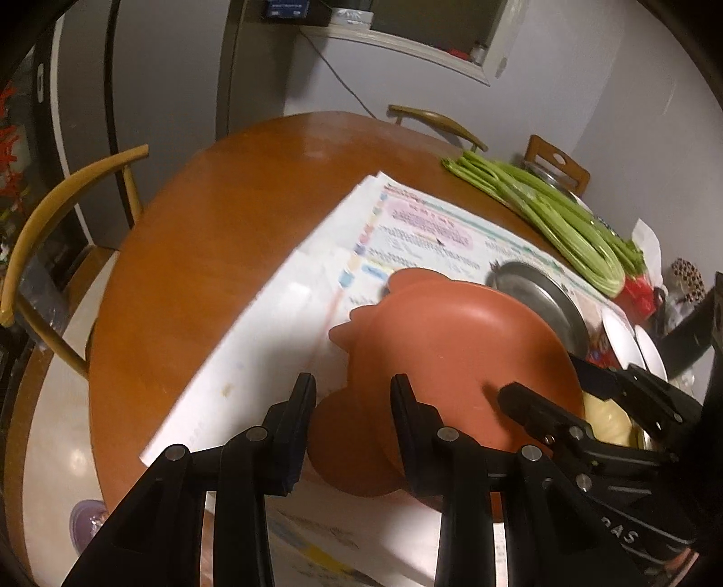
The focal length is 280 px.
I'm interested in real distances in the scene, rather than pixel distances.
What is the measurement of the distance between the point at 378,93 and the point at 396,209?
1.143 m

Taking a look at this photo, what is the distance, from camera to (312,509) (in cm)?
11.6

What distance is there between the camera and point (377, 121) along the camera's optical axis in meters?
0.571

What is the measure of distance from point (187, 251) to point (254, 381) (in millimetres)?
130

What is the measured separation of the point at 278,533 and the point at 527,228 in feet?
1.680

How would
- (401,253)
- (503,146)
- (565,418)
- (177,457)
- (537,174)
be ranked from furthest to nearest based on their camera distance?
1. (503,146)
2. (537,174)
3. (401,253)
4. (565,418)
5. (177,457)

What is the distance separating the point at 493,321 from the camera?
0.582 feet

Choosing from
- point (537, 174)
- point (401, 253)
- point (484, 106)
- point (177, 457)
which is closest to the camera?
point (177, 457)

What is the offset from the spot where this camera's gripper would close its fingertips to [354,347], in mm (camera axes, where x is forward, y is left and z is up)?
(2, 1, 16)

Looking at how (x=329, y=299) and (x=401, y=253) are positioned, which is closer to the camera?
(x=329, y=299)

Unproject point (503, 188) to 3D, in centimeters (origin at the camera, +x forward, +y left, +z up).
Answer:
(41.0, -25.8, 21.1)

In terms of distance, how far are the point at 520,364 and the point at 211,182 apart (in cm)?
34.5

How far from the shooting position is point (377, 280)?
0.223m

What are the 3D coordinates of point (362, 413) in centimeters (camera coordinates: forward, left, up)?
(10.7, -0.2, -4.2)

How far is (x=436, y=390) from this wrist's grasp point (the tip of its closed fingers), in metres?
0.046

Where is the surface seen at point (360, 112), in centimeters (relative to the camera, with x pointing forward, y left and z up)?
(110.4, -1.7, 94.7)

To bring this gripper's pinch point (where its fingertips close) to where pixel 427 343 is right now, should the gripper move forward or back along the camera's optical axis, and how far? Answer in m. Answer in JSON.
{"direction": "forward", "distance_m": 0.031}

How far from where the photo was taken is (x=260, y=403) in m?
0.145

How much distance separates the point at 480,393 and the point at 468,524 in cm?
11.1

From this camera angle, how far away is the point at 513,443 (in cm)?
12.1

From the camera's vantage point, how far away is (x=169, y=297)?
16.9cm

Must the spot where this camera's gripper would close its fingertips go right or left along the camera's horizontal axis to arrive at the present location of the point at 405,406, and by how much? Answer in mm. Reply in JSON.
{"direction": "right", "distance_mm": 18}

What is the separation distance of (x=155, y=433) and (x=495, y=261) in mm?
354

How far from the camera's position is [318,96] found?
103.7cm

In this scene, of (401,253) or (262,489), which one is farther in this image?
(401,253)

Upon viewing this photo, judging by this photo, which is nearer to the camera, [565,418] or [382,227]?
[565,418]

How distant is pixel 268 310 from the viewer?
0.183m
